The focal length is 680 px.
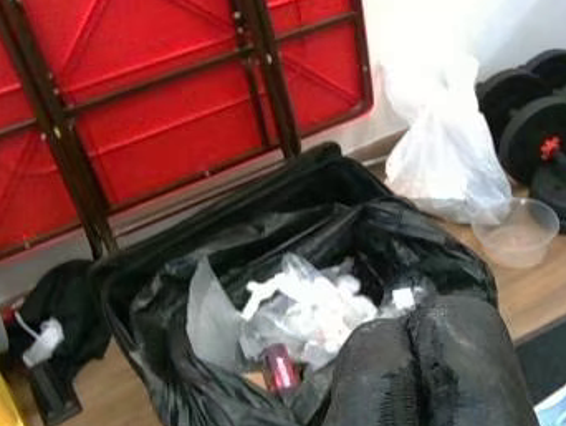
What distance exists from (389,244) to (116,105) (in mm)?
537

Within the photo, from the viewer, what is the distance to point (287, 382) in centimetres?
95.7

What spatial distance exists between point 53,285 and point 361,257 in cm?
61.5

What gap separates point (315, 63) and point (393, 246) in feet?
1.54

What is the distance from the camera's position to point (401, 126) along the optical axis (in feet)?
5.13

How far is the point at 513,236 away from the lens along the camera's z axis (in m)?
1.31

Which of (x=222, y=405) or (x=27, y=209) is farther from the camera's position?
(x=27, y=209)

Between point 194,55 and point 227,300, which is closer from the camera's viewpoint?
point 227,300

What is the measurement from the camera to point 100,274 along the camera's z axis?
3.326ft

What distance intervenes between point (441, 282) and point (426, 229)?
89 millimetres

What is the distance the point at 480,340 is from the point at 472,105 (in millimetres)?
1320

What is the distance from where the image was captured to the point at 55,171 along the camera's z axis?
1225 mm

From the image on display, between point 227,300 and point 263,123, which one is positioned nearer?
point 227,300

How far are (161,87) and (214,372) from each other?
0.57 m

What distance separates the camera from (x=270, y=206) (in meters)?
1.10

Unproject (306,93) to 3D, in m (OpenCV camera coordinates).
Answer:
(0.051, -0.241, 1.362)

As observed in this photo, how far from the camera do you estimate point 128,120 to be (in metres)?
1.23

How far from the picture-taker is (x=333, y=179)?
1130 mm

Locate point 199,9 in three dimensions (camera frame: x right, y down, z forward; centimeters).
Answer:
(-14.1, -35.3, 119.5)

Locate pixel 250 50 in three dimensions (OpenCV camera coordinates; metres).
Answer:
(-0.055, -0.298, 1.250)

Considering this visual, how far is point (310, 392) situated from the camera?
858 millimetres

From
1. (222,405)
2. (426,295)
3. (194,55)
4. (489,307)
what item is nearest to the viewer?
(489,307)

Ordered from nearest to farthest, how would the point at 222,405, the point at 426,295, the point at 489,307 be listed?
the point at 489,307 → the point at 222,405 → the point at 426,295
